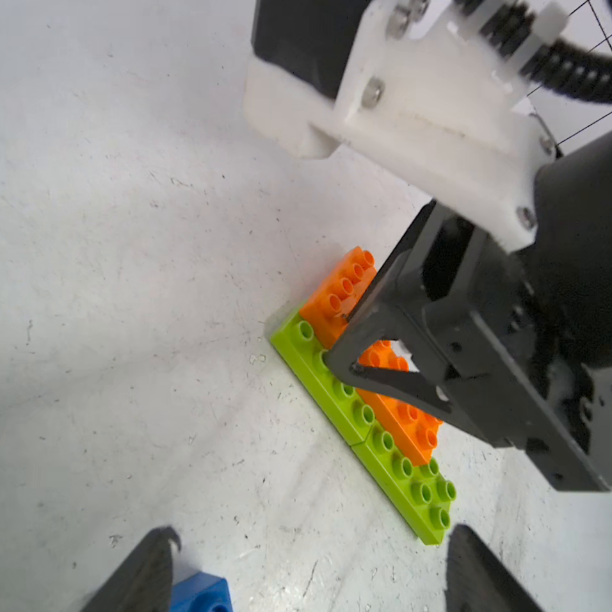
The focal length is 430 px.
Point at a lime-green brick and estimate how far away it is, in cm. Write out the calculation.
Location: (295, 341)
Edges: (283, 324), (368, 436)
Size in pixels = √((368 - 283)² + (436 - 324)²) = 141 px
Actual size ≈ 6.4 cm
Depth = focal length · actual size / size in pixels = 430 · 6.4 / 141 = 19.5 cm
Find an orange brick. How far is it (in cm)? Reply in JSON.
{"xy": [330, 306], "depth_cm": 19.9}
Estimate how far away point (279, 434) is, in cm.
18.8
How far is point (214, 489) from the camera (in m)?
0.164
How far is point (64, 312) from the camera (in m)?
0.150
